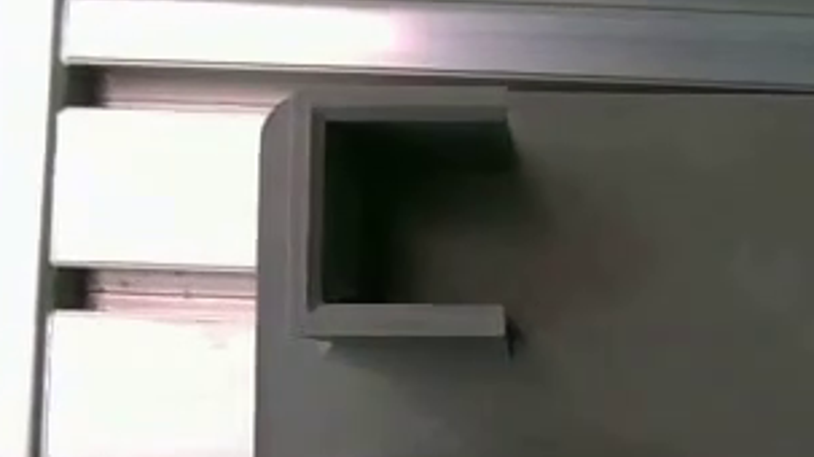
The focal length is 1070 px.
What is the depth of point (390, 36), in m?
0.209
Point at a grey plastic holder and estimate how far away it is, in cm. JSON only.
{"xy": [372, 157], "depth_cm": 18.7}
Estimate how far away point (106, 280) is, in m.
0.212
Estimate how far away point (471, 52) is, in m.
0.209
